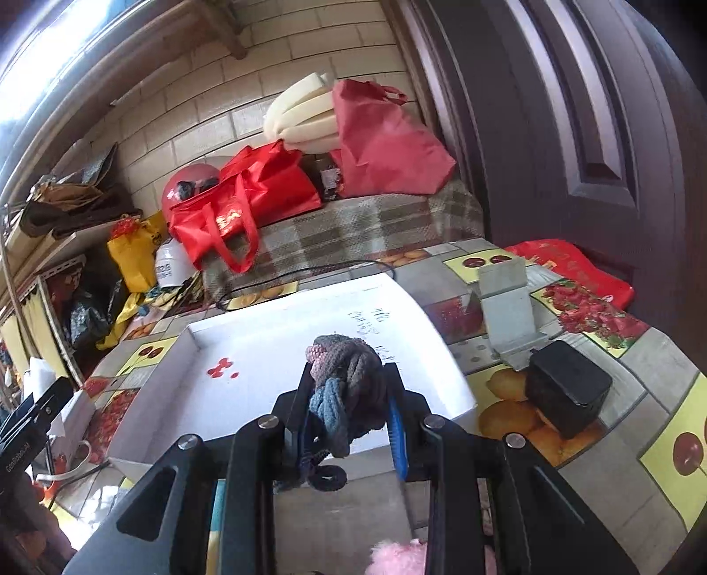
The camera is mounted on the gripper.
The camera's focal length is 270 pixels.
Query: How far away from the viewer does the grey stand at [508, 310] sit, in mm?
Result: About 232 mm.
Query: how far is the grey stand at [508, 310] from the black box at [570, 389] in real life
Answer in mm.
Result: About 118 mm.
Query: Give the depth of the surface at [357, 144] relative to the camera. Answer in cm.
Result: About 55.0 cm.
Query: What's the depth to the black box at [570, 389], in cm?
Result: About 12.5 cm.
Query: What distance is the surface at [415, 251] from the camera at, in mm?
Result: About 529 mm.
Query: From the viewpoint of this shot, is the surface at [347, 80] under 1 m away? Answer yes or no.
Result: Yes.
